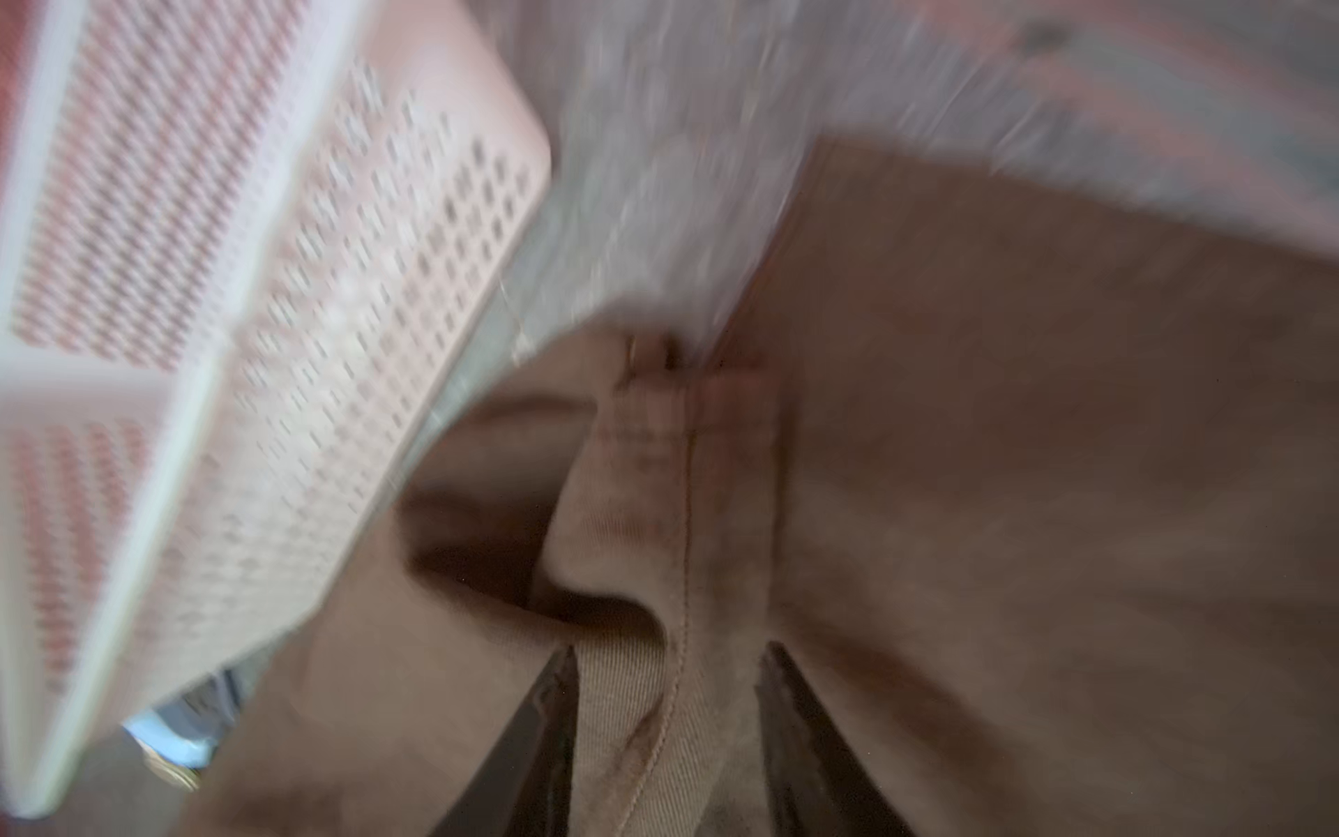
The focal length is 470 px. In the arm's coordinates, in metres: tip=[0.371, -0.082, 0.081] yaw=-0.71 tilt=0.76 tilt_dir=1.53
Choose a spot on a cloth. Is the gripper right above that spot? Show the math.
Cloth: pixel (1006, 495)
Going straight down, the gripper lands at: (762, 592)
Offset right in the picture ≈ 0.068 m
Offset up in the picture ≈ 0.030 m
Picture right, in the arm's axes = (cos(yaw), sin(yaw)) = (cos(-0.71), sin(-0.71)) = (0.758, -0.652)
Picture up, in the arm's axes = (-sin(yaw), cos(yaw)) = (0.652, 0.758)
Move = offset right · picture right + offset up · picture up = 0.068 · (0.758, -0.652) + 0.030 · (0.652, 0.758) = (0.071, -0.022) m
Target = tip + move = (0.371, -0.082) + (0.071, -0.022) = (0.442, -0.104) m
Length of the move = √(0.071² + (-0.022)²) = 0.074 m
Lined up (within 0.02 m)? 0.074 ≥ 0.02, so no
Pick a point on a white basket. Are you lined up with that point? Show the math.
White basket: pixel (276, 184)
Going straight down, the gripper lands at: (762, 592)
Offset right in the picture ≈ -0.070 m
Offset up in the picture ≈ 0.097 m
Picture right, in the arm's axes = (cos(yaw), sin(yaw)) = (cos(-0.71), sin(-0.71)) = (0.758, -0.652)
Picture up, in the arm's axes = (-sin(yaw), cos(yaw)) = (0.652, 0.758)
Move = offset right · picture right + offset up · picture up = -0.070 · (0.758, -0.652) + 0.097 · (0.652, 0.758) = (0.010, 0.119) m
Target = tip + move = (0.371, -0.082) + (0.010, 0.119) = (0.381, 0.037) m
Length of the move = √(0.010² + 0.119²) = 0.119 m
Lined up (within 0.02 m)? 0.119 ≥ 0.02, so no
